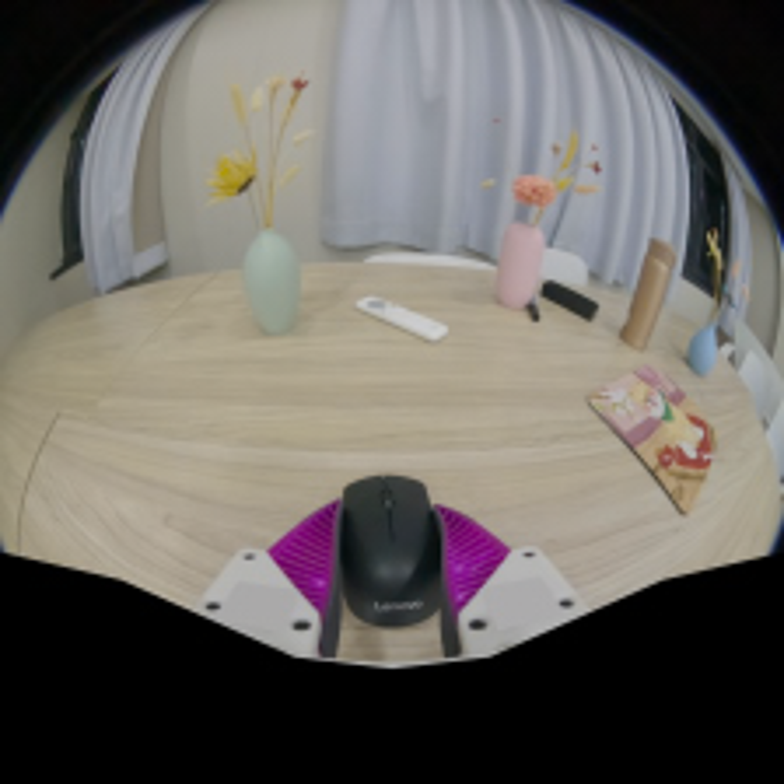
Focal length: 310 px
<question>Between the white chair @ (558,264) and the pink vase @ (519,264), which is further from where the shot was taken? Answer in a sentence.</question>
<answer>Comparing how far the pink vase @ (519,264) and the white chair @ (558,264) are from the camera, the farther is the white chair.</answer>
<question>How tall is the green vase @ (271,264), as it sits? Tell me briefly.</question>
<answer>As it sits, the green vase @ (271,264) is 5.0 inches tall.</answer>
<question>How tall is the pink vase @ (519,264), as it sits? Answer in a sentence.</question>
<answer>In this pose, the height of the pink vase @ (519,264) is 5.3 inches.</answer>
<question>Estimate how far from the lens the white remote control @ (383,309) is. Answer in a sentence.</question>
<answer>Measured from the camera, the white remote control @ (383,309) is 16.7 inches away.</answer>
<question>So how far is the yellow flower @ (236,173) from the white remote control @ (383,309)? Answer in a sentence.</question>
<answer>In the real scene, the yellow flower @ (236,173) and the white remote control @ (383,309) are separated by 10.8 inches, point to point.</answer>
